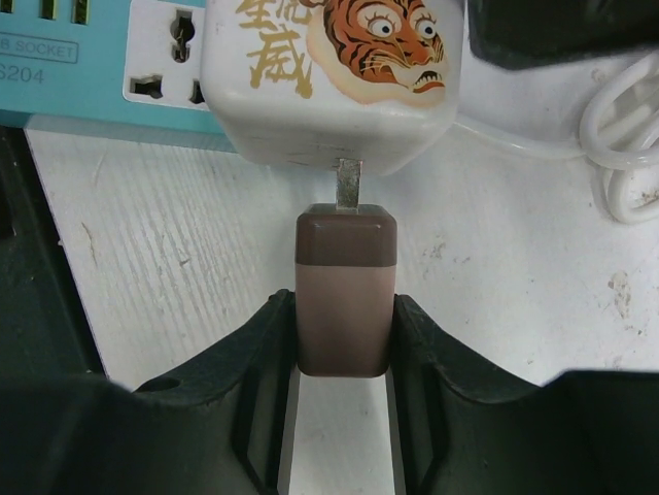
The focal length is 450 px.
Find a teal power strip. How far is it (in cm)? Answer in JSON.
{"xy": [20, 57], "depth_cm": 13.8}
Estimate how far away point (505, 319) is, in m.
0.20
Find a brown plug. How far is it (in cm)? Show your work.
Pixel: (347, 231)
Edges: (296, 268), (394, 268)
Apparent size = 394 − 296 = 98 px
True size ≈ 2.6 cm
Depth = focal length × true size ÷ apparent size = 450 × 2.6 ÷ 98 = 11.9 cm
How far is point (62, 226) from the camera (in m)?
0.17
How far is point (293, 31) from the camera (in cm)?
9.3
